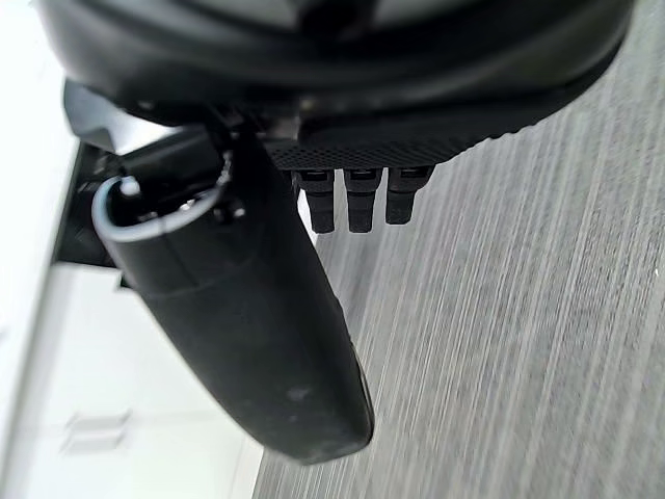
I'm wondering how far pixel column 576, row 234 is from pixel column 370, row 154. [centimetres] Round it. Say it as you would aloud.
Sixty-nine centimetres.
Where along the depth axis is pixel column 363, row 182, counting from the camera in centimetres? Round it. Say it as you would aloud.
Fourteen centimetres.
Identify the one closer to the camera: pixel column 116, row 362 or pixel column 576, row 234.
Pixel column 576, row 234.
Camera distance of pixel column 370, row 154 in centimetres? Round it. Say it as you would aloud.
Nine centimetres.
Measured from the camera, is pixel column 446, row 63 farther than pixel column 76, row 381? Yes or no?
No.
